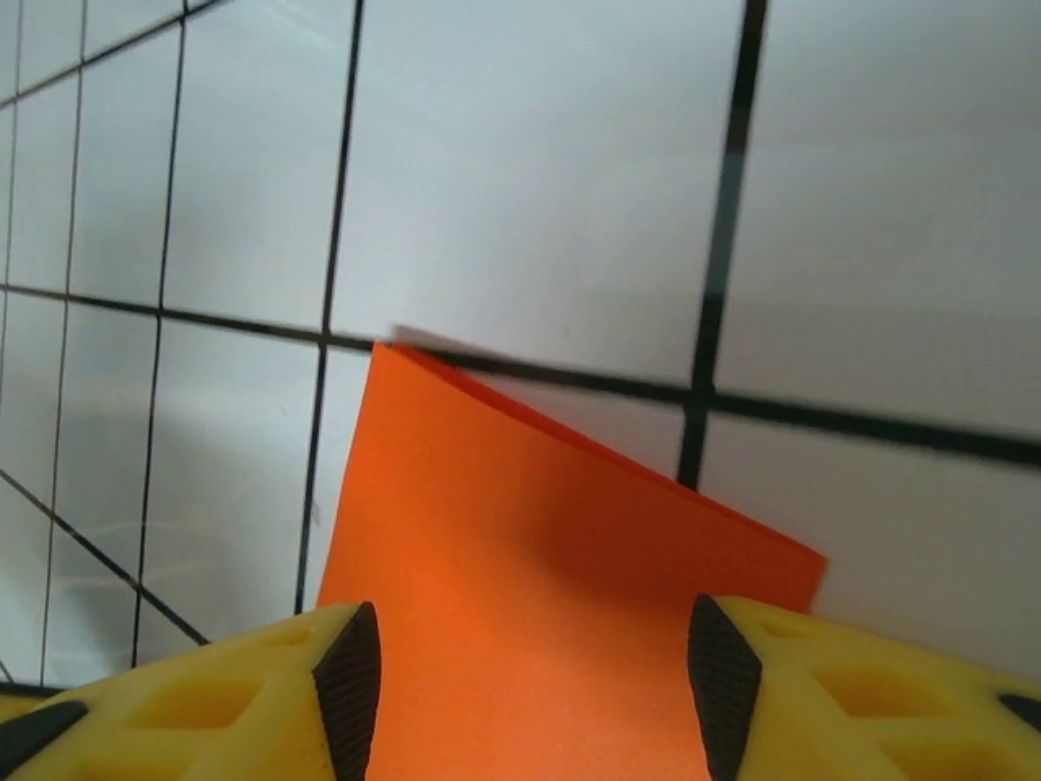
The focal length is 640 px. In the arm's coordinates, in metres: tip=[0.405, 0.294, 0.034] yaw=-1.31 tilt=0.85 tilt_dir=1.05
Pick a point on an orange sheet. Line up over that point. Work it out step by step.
Orange sheet: at (532, 568)
Where the gripper would land: (599, 611)
Offset right in the image: about -0.013 m
Offset up in the image: about 0.006 m
Image right, in the arm's axes = (cos(yaw), sin(yaw)) = (cos(-1.31), sin(-1.31)) = (0.258, -0.966)
Image up, in the arm's axes = (-sin(yaw), cos(yaw)) = (0.966, 0.258)
Move = offset right * image right + offset up * image up = -0.013 * (0.258, -0.966) + 0.006 * (0.966, 0.258) = (0.002, 0.014) m
New position = tip + move = (0.405, 0.294) + (0.002, 0.014) = (0.407, 0.308) m
Distance to move = sqrt(0.002^2 + 0.014^2) = 0.014 m
Lined up before moving (within 0.02 m)? 0.014 < 0.02, so yes
